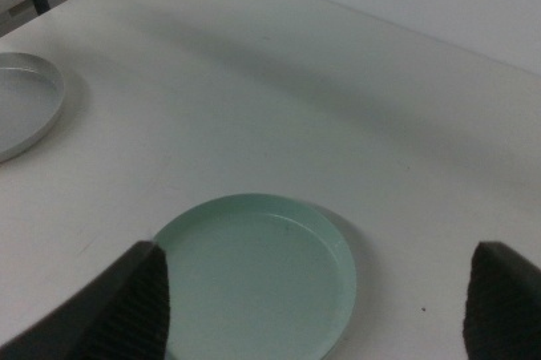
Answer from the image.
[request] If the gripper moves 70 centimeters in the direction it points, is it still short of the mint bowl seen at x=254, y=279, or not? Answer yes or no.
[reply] no
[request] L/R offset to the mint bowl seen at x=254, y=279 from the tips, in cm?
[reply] 3.3 centimeters to the left
